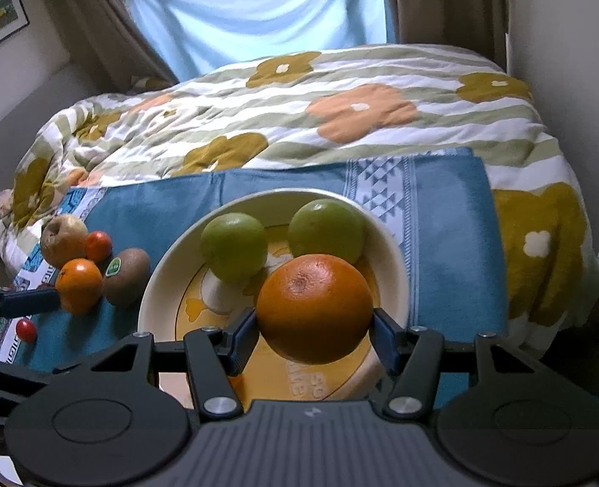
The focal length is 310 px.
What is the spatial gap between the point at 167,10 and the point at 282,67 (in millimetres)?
884

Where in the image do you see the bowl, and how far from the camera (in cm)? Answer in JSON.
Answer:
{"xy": [392, 251], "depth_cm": 20.5}

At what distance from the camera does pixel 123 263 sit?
0.264 metres

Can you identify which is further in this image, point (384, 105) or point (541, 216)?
point (384, 105)

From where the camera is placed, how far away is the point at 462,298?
0.196 m

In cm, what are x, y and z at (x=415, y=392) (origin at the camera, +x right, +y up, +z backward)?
(2.6, -3.4, -6.1)

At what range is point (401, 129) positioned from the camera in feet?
2.165

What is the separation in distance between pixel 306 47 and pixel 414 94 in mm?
858

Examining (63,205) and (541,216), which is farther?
(63,205)

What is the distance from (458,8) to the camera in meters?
0.886

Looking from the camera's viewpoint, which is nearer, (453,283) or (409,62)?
(453,283)

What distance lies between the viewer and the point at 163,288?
0.245 m

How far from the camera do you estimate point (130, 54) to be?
1.345 m

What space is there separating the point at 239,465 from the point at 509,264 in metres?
0.478

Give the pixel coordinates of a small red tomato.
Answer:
[26, 329]

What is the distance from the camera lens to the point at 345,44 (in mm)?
1287

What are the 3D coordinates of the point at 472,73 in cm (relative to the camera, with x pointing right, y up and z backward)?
(52.6, 52.0, -75.3)

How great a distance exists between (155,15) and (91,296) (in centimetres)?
169.5

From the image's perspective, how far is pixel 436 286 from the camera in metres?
0.209
